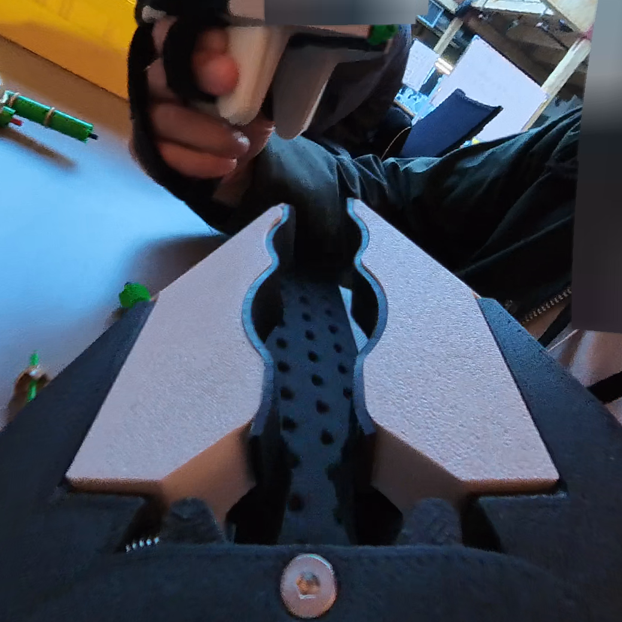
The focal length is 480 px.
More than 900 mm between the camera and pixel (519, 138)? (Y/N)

N

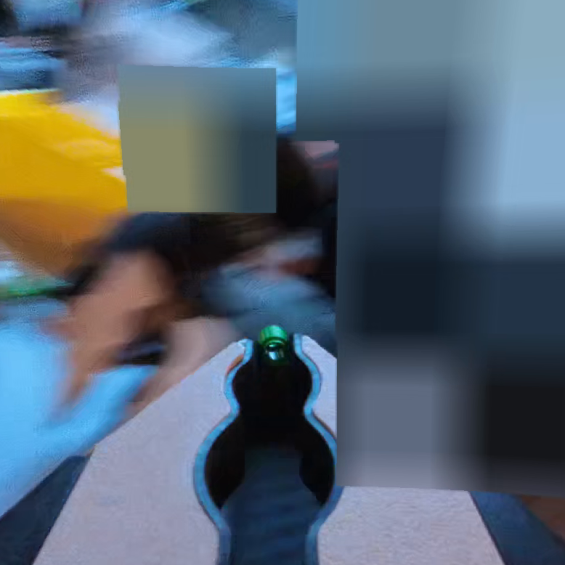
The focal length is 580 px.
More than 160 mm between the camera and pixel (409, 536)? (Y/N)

N

